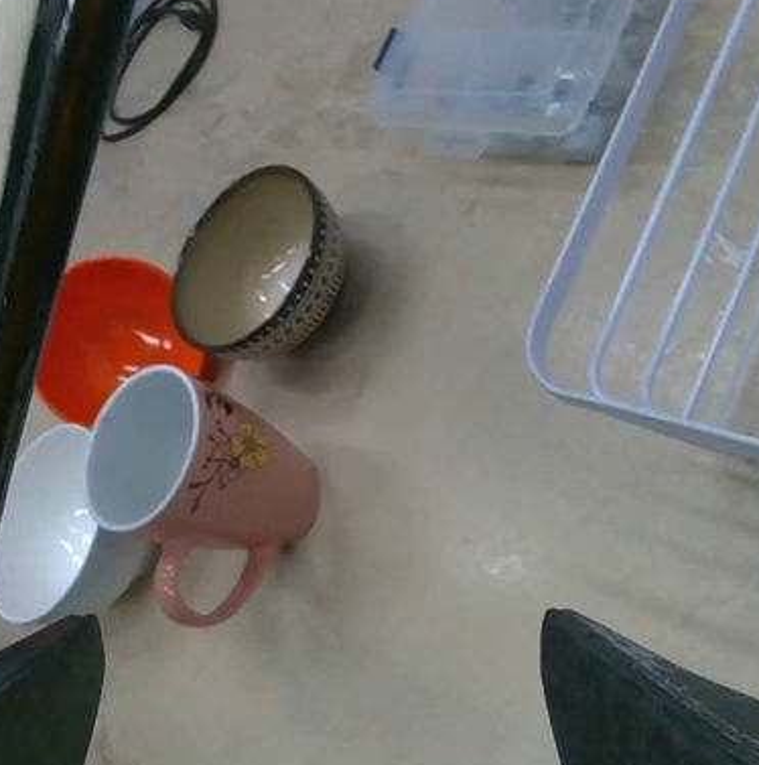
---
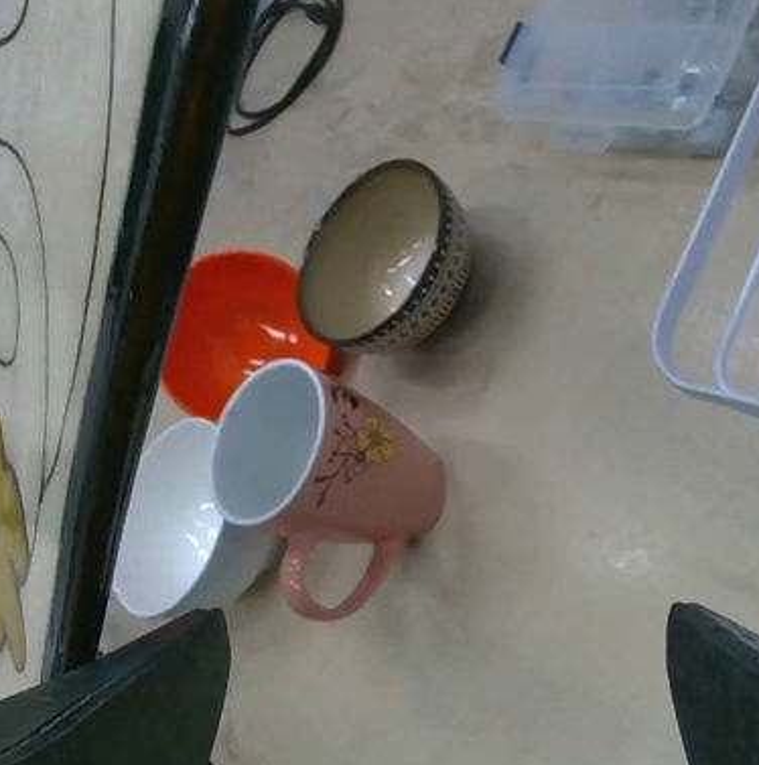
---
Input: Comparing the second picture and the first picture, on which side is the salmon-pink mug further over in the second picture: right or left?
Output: right
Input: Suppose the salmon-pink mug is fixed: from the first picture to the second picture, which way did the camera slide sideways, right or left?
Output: left
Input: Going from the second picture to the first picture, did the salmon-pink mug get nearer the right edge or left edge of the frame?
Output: left edge
